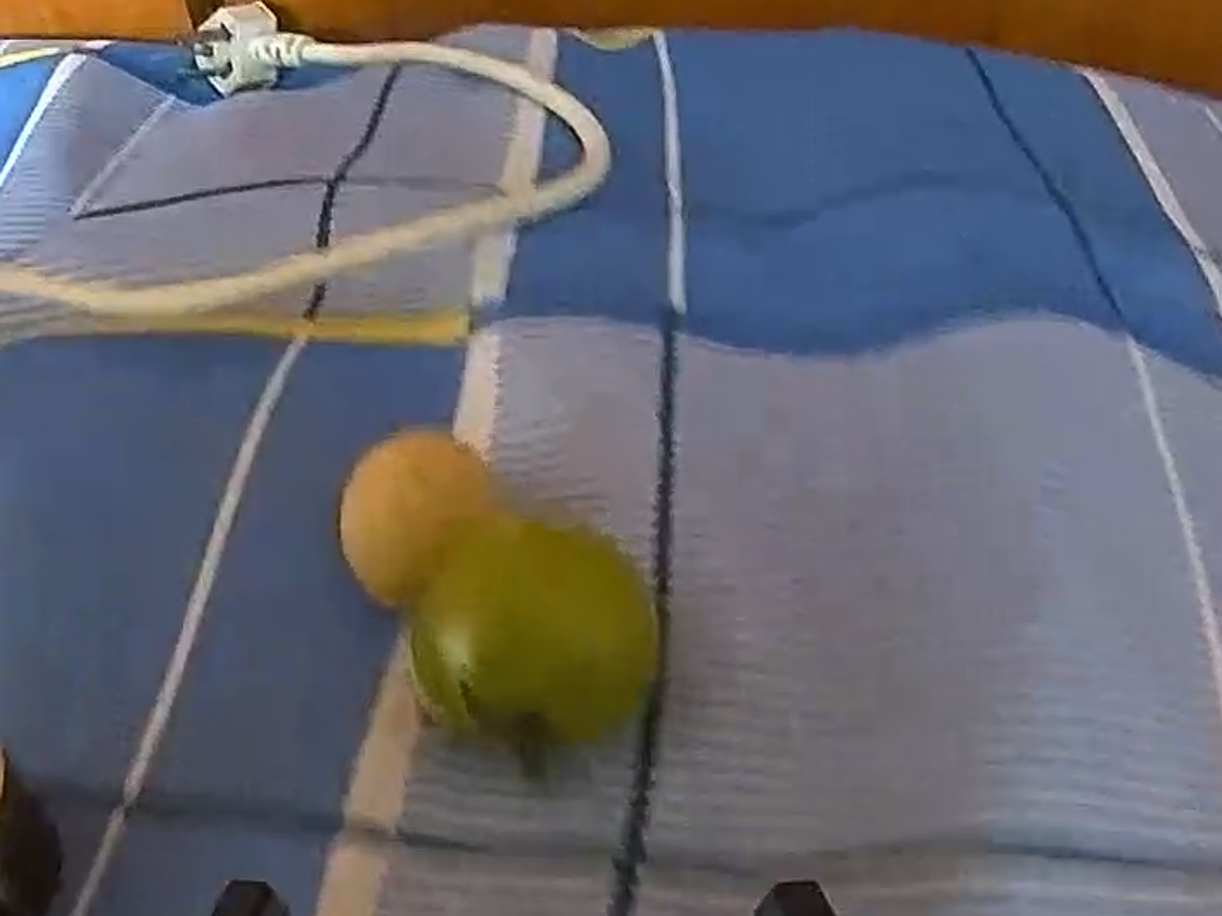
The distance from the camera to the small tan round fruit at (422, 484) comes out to 16.0 cm.
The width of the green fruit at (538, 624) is 3.2 cm.
